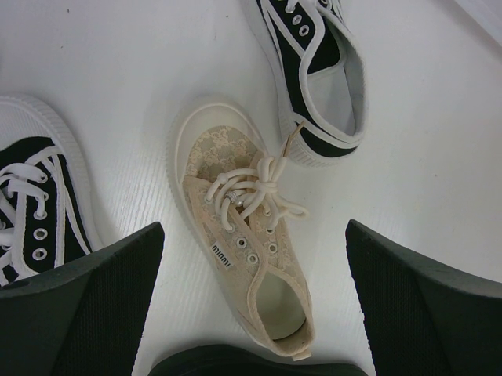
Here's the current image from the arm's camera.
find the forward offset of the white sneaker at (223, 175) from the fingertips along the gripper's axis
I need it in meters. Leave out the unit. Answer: 0.094
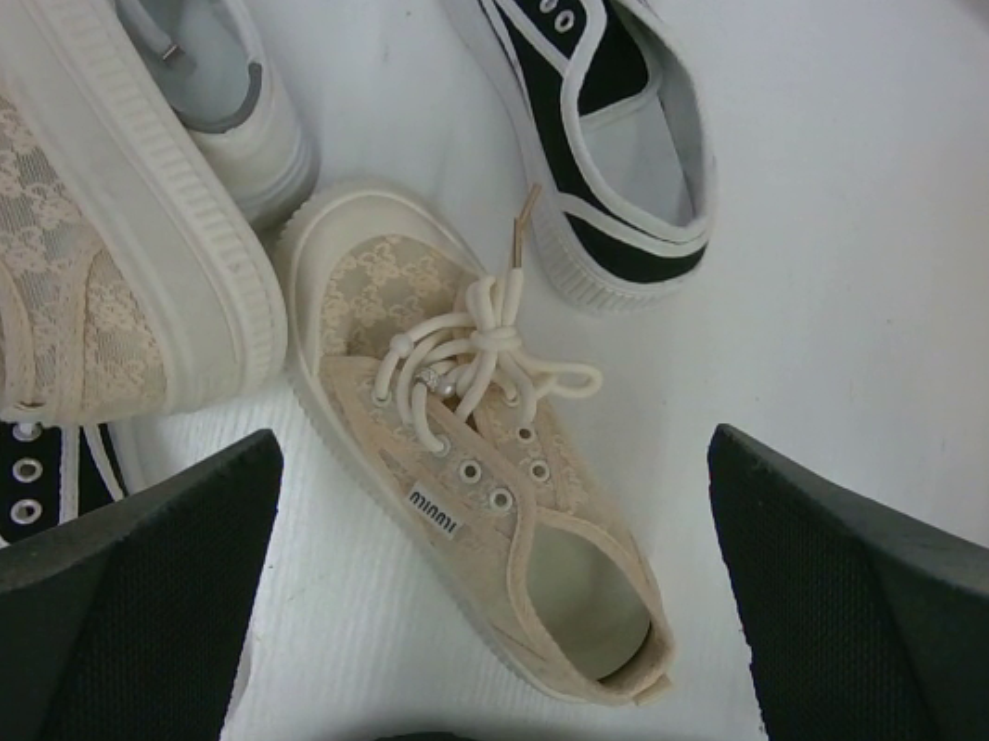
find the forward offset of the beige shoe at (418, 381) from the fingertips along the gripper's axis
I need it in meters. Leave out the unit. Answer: 0.092
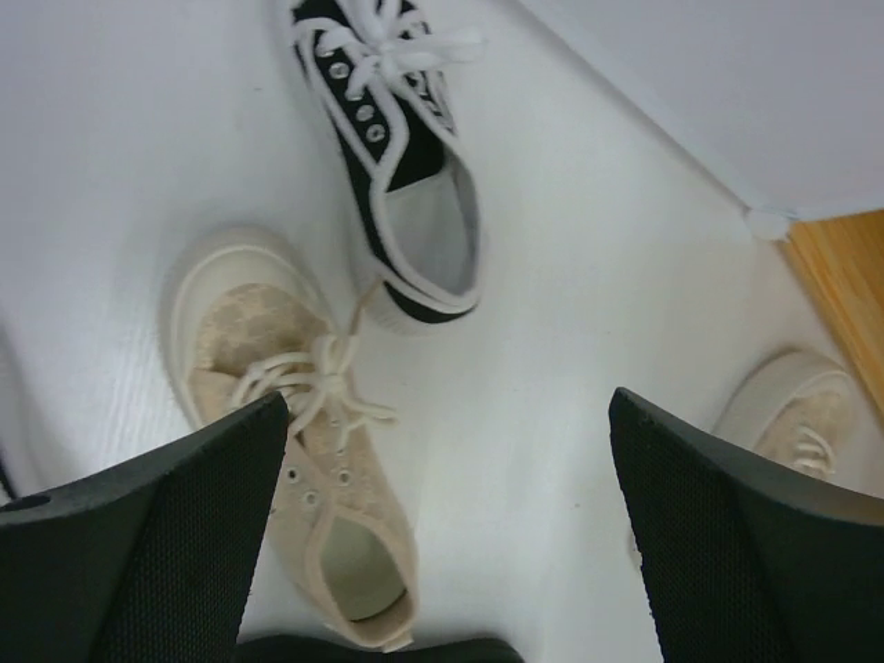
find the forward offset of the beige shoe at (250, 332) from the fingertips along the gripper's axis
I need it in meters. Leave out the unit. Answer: 0.106
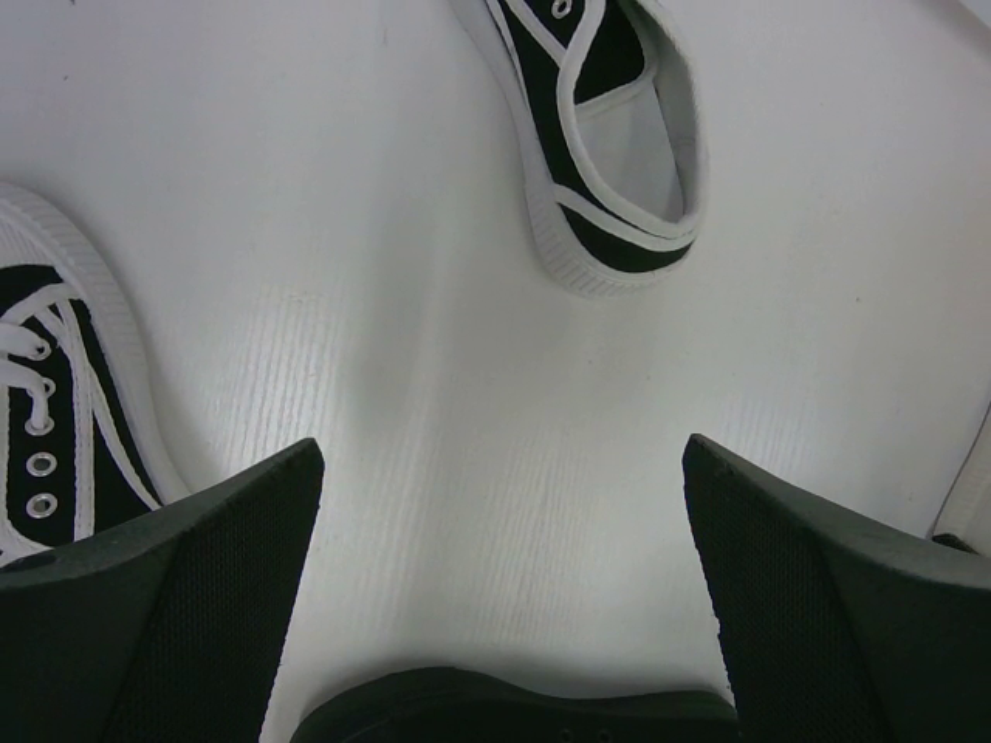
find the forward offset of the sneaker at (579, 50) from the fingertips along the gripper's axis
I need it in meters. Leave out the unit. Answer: 0.151
